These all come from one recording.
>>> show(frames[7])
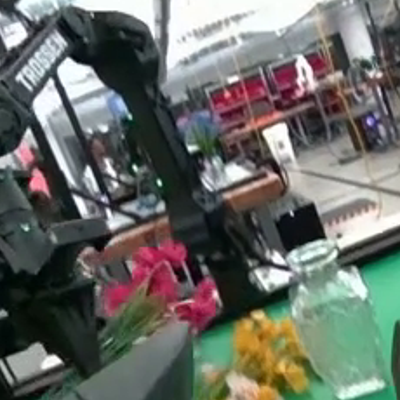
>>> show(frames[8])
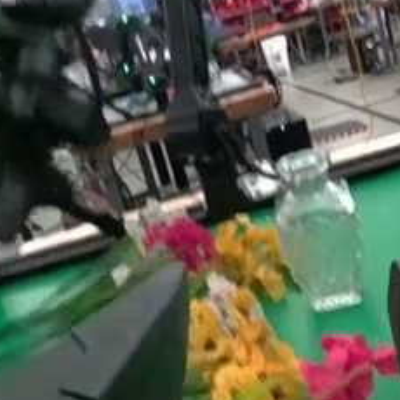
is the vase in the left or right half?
Right

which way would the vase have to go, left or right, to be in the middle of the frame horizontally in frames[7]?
Left

